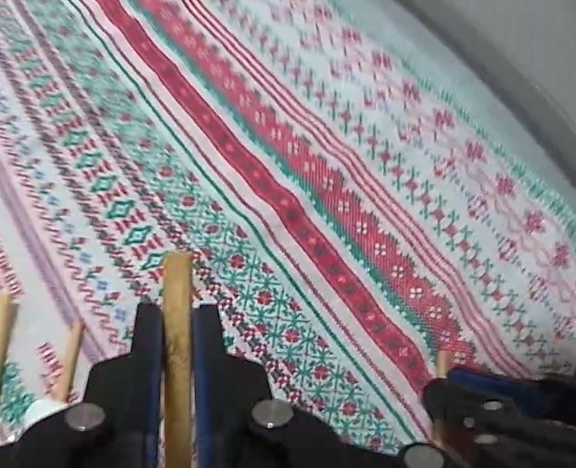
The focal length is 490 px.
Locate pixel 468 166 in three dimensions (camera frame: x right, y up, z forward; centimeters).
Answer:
(11.1, 3.8, 28.4)

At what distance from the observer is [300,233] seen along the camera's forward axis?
9.82 inches

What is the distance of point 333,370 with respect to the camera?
0.739 ft

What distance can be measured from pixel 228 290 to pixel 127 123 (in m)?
0.11

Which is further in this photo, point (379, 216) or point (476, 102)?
point (476, 102)

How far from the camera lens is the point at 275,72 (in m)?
0.29

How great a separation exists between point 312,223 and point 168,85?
0.12m

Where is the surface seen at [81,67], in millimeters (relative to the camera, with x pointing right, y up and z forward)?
(-125, 104, 274)

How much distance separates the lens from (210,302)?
0.23 m

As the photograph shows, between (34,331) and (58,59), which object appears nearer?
(34,331)

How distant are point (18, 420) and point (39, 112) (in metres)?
0.18

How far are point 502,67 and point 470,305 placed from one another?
0.63 meters

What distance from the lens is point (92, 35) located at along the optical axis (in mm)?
286

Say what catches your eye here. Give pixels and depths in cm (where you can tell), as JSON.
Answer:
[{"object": "wooden chopstick", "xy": [175, 413]}, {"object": "patterned tablecloth", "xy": [37, 109], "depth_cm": 25.9}]

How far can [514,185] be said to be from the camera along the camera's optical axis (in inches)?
11.39

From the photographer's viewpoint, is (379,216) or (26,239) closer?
(26,239)

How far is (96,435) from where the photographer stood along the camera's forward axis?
0.244ft

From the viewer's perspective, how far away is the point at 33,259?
0.733 ft
